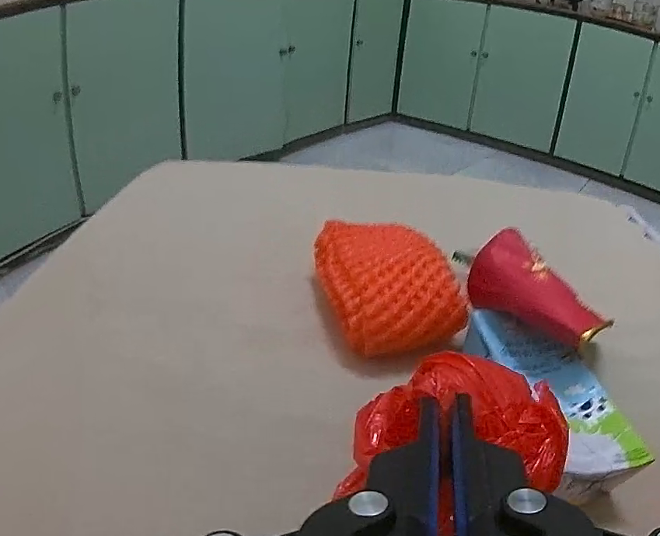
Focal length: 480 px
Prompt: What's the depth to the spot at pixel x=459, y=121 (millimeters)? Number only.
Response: 2305

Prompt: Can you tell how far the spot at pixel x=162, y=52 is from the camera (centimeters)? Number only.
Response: 139.1

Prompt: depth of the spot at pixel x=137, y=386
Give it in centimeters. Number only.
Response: 24.1

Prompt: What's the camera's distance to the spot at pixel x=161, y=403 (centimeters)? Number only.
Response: 23.1

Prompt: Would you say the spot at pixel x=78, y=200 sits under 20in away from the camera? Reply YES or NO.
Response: NO

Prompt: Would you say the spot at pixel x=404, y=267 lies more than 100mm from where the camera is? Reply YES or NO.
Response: YES

